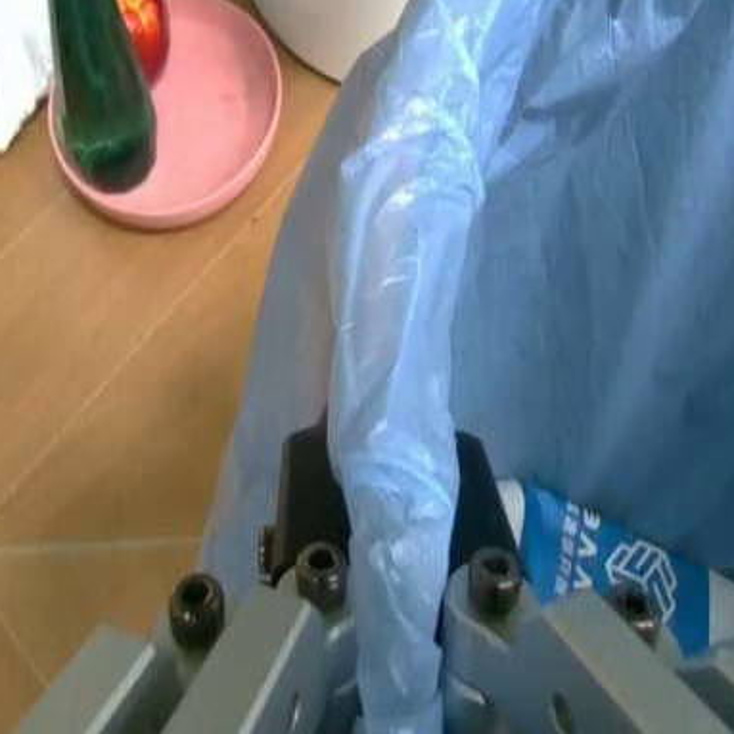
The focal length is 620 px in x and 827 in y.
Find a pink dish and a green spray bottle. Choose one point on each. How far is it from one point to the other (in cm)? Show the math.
Pink dish: pixel (217, 137), depth: about 57.5 cm
Green spray bottle: pixel (100, 87), depth: about 49.2 cm
Difference in the image plane: about 7.9 cm
Depth difference = 57.5 - 49.2 = 8.3 cm
Straight-line distance = sqrt(difference in the image plane^2 + depth difference^2) = sqrt(7.9^2 + 8.3^2) = 11.5 cm
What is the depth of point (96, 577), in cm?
44.2
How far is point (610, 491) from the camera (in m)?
0.247
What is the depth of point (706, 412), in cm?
22.5
